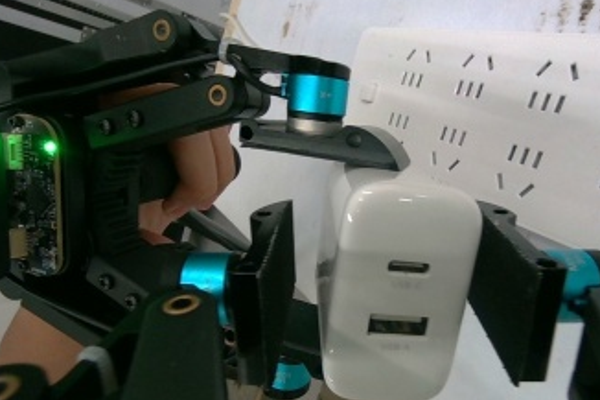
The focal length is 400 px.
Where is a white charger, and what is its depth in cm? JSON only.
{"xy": [403, 222], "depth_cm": 6.2}
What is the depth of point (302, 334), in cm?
10.1
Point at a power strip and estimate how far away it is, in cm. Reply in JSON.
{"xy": [567, 124], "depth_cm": 16.9}
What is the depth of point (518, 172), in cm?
18.4
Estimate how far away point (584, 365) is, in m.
0.080
